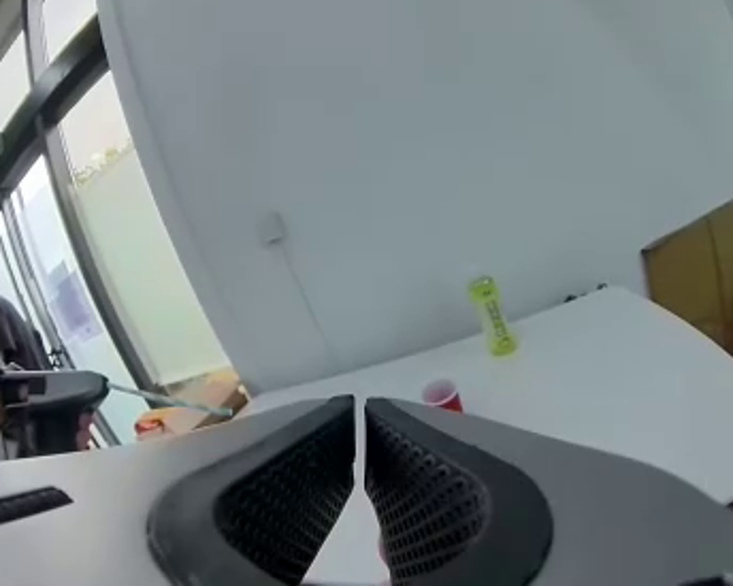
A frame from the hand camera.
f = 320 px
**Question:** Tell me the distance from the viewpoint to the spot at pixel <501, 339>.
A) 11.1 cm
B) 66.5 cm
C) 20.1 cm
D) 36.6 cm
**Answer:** B

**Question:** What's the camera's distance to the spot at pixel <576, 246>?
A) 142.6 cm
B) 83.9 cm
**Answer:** B

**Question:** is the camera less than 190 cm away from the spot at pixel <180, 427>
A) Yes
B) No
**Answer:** A

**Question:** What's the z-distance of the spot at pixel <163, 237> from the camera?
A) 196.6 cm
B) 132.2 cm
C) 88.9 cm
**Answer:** B

